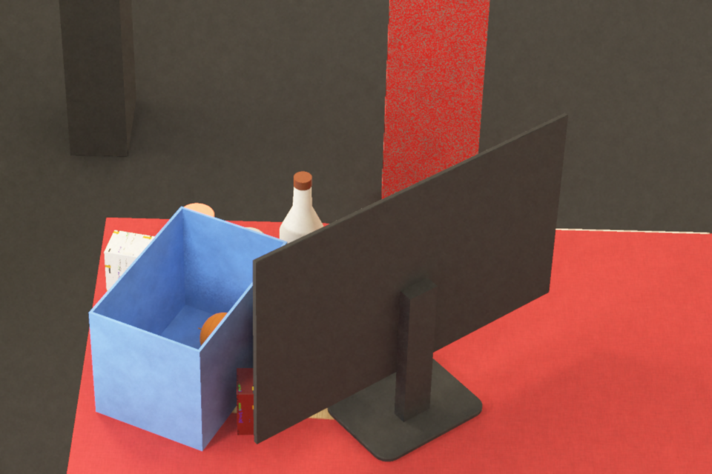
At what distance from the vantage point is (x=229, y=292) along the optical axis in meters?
3.795

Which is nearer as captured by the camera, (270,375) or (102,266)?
(270,375)

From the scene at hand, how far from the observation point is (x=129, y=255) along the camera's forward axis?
377.6cm

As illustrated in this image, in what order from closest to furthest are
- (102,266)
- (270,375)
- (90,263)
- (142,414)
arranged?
(270,375) → (142,414) → (102,266) → (90,263)

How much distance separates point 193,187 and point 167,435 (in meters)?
1.948

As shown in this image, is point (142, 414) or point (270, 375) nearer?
point (270, 375)

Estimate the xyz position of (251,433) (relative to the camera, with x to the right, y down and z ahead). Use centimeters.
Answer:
(-17.0, 32.2, 362.7)

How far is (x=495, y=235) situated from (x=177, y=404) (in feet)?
1.895

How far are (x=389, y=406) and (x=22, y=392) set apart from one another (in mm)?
1497

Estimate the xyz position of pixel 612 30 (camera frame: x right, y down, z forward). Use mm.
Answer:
(703, -565, 6075)

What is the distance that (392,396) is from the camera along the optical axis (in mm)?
3692

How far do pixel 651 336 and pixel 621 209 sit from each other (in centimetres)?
166.8

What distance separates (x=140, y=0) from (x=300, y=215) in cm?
256.1

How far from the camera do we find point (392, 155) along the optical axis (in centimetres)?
534.8

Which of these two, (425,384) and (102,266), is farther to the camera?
(102,266)

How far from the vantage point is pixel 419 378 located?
3.607 metres

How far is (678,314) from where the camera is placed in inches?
152.93

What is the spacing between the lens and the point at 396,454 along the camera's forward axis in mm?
3590

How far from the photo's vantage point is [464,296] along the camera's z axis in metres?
3.610

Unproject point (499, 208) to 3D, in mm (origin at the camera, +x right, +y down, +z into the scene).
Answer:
(229, -45, 3539)

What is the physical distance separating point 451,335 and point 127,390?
535 millimetres

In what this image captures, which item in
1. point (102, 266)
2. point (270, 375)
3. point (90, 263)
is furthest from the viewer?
point (90, 263)

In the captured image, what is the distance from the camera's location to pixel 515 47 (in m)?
6.002
